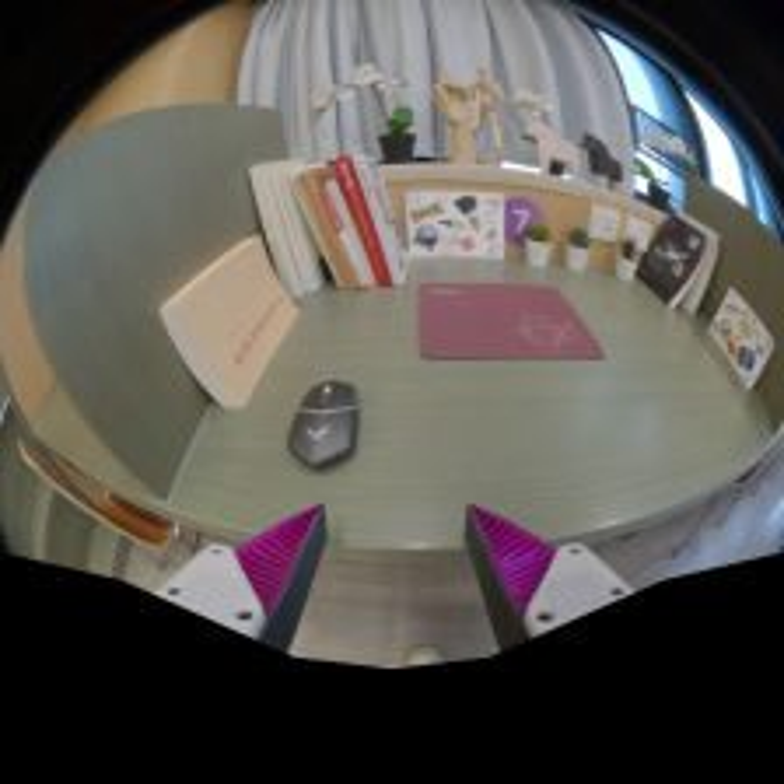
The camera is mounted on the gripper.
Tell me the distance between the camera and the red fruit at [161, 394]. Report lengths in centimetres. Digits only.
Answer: Not visible.
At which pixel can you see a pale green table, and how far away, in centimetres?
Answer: [596, 439], 26.1 cm
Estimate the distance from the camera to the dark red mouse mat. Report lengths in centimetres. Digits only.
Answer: 41.6
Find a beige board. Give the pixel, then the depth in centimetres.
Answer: [232, 323], 33.6 cm
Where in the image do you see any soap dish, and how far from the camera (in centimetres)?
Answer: Not in view.
